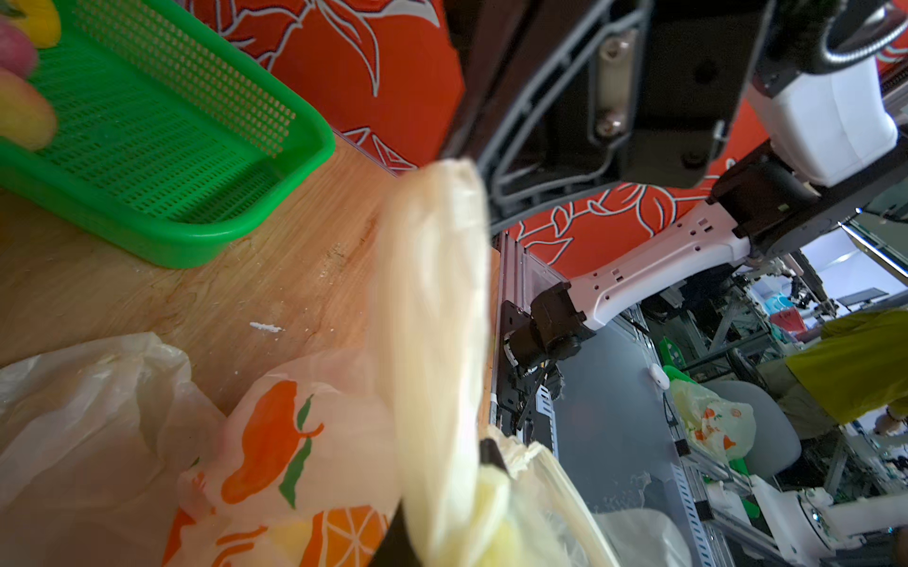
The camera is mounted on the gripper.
Determine if the end effector, advanced 5 cm along its pointing direction, would still be short of the cream plastic bag near (109, 420). True or false?

True.

how far left or right do the fingers have to go to be in line with the cream plastic bag near (109, 420)
Answer in centimeters. Round it. Reply in plain English.

The horizontal offset in the image from the tool tip to the cream plastic bag near (109, 420) is 24 cm left.

